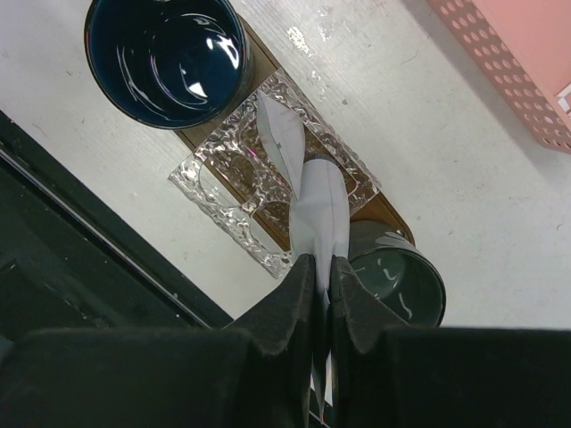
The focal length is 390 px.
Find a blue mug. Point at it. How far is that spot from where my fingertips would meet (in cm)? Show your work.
Where the fingertips would meet: at (321, 261), depth ~ 14.9 cm
Blue mug: at (167, 49), depth ~ 28.8 cm
Ahead = object depth - fingertip depth = 28.8 - 14.9 = 13.9 cm
Right of the fingertips ~ -11.8 cm
Down from the fingertips ~ -14.1 cm
Distance = sqrt(ahead**2 + right**2 + down**2) = sqrt(13.9**2 + (-11.8)**2 + (-14.1)**2) = 23.0 cm
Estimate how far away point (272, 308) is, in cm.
9.0
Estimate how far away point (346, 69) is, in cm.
33.8
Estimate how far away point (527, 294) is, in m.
0.42
